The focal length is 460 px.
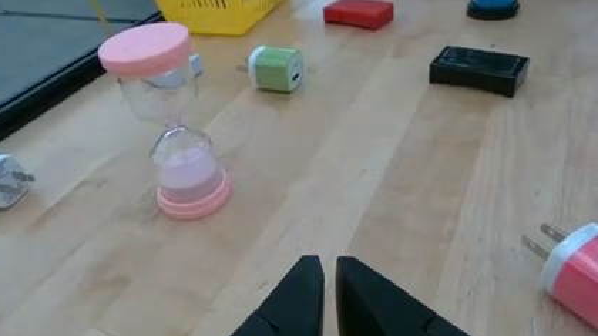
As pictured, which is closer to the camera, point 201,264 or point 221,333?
point 221,333

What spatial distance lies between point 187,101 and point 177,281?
9.2 cm

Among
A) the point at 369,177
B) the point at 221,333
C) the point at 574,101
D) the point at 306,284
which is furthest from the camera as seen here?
the point at 574,101

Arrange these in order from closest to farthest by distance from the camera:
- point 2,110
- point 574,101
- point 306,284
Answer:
point 306,284, point 574,101, point 2,110

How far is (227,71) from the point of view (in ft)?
1.355

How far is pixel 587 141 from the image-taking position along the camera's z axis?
278mm

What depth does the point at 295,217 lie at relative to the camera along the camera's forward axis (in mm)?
254

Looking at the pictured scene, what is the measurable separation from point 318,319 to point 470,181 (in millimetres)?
210

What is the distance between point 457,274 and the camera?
21.2 cm

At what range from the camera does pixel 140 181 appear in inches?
11.70

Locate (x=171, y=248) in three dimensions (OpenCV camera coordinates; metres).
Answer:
(-0.069, 0.043, 0.244)

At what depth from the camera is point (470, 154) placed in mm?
281

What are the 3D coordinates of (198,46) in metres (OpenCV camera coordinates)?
(-0.102, -0.123, 0.470)

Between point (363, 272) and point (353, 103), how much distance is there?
0.260 metres

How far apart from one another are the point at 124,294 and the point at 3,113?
234 millimetres

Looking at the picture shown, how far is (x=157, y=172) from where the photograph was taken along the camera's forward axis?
0.257 meters

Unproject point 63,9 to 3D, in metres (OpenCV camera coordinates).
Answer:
(-1.839, -1.236, 3.578)

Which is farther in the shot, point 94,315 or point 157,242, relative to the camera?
point 157,242

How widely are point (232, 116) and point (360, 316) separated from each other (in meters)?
0.283

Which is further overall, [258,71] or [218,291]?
[258,71]

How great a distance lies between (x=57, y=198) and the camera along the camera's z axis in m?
0.291

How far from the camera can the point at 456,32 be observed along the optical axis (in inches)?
16.68

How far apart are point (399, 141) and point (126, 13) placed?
346.1 cm
